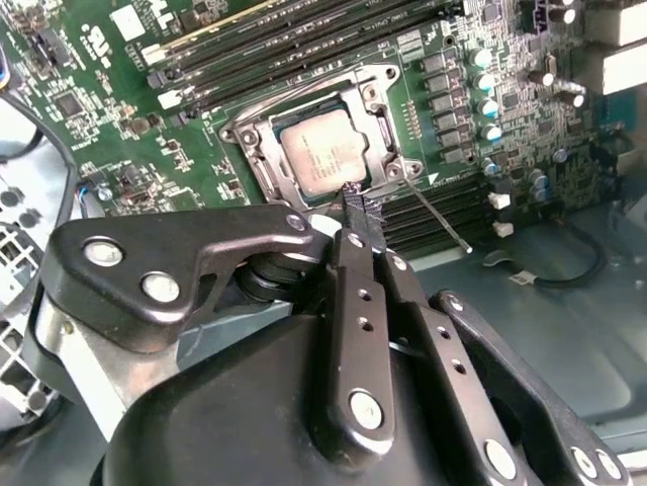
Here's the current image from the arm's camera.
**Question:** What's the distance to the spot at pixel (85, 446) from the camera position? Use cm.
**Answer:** 24 cm

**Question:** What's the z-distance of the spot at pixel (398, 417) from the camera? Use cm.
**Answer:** 7 cm

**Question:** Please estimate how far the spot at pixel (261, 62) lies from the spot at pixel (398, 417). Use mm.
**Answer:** 183 mm

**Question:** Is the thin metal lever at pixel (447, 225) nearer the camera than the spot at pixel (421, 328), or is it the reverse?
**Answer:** the spot at pixel (421, 328)

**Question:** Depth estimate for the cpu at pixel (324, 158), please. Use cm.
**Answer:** 22 cm

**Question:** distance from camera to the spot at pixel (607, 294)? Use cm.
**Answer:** 20 cm

